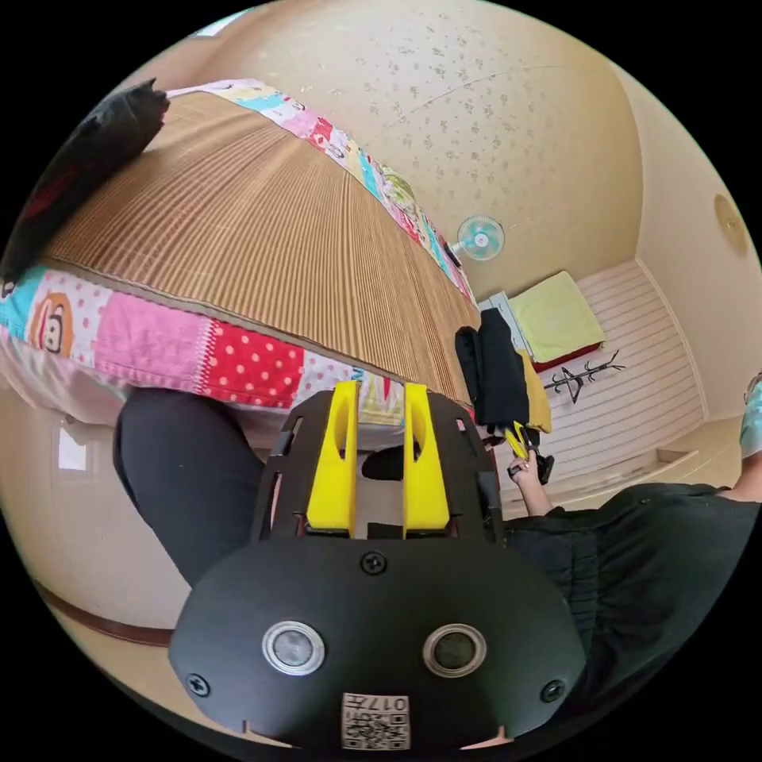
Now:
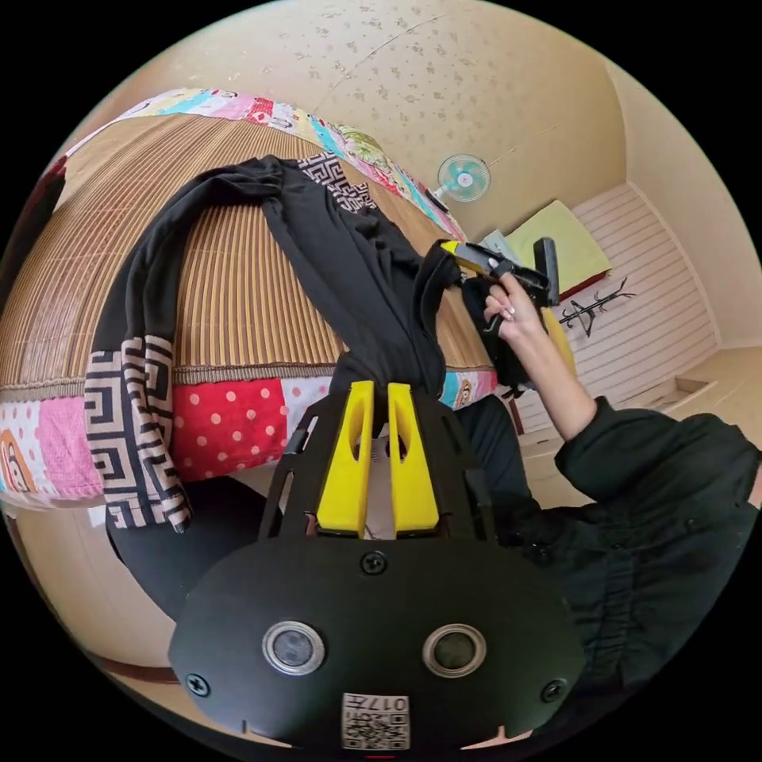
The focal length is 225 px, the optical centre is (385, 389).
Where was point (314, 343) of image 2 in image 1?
[332, 334]
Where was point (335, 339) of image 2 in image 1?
[350, 336]
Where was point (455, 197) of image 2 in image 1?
[469, 254]
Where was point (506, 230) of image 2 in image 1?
[511, 293]
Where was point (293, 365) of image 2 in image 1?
[314, 343]
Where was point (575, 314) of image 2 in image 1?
[564, 381]
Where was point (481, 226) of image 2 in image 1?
[488, 286]
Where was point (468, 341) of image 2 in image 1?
[452, 379]
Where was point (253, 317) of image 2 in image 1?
[295, 304]
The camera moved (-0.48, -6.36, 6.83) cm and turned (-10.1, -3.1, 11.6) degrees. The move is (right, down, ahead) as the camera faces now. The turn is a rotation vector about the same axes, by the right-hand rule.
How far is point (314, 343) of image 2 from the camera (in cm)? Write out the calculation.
In image 1: (332, 334)
Lens distortion: small
Corrected for the turn = (332, 334) rotated by (10.1, 3.1, -11.6) degrees = (328, 302)
Shift in y = 302 - 343 = -41 px
Pixels from centre = 302 - 389 = -87 px
Depth = (focal length · move down - pixels from centre · move ahead) / shift = (225 · (-6.36) - (-87) · 6.83) / (-41) = (-1431 - (-594.21)) / (-41) = -836.79 / (-41) = 20.4 cm
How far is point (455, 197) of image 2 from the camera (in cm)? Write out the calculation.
In image 1: (469, 254)
Lens distortion: too large to triangulate
Depth by eye ≈ 115.9 cm
